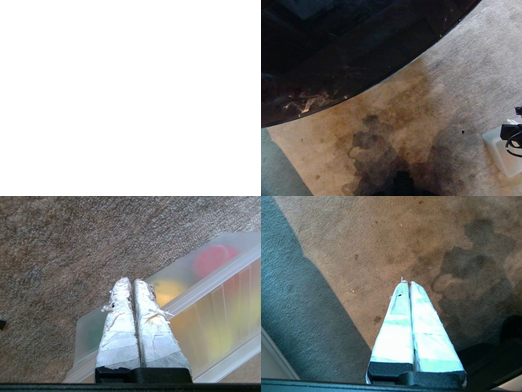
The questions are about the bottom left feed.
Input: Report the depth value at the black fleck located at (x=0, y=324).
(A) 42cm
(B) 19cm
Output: (B) 19cm
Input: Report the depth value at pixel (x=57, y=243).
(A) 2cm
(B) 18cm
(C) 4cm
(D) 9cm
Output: (B) 18cm
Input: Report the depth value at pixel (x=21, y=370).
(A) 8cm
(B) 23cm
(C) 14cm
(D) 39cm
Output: (B) 23cm
